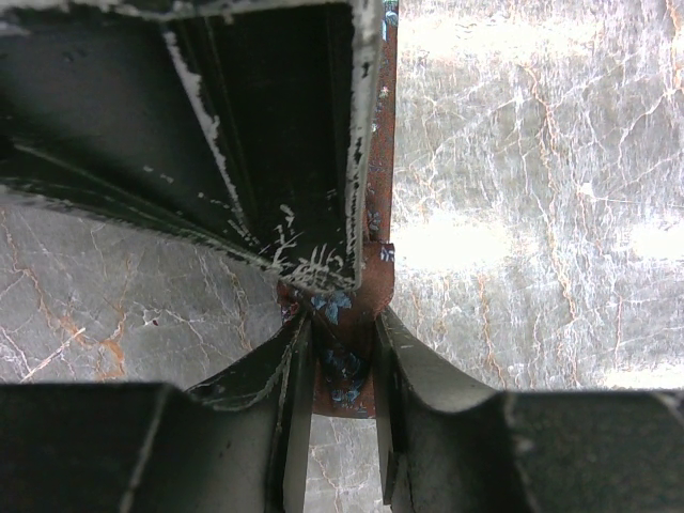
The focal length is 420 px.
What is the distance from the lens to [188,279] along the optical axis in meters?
0.150

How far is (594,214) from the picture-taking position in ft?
0.496

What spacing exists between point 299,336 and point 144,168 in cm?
5.8

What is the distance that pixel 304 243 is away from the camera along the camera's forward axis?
91 mm

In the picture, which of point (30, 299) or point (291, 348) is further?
point (30, 299)

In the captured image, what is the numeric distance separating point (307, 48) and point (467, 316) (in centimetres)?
12.7

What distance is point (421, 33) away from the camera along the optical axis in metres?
0.131

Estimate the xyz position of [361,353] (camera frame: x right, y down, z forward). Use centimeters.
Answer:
(0.4, 3.1, 13.5)

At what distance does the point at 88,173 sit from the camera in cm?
6.8

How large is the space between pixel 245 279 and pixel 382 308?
5.2cm

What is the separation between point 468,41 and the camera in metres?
0.132

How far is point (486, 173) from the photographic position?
0.475 ft

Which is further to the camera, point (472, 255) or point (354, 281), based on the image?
point (472, 255)

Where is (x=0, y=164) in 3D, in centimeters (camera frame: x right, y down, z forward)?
(-5.1, -1.4, 6.0)

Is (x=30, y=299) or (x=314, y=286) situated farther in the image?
(x=30, y=299)

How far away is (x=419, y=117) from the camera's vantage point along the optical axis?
5.43 inches

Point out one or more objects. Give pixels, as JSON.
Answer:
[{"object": "tie", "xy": [343, 369]}]

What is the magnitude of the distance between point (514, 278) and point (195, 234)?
120 mm
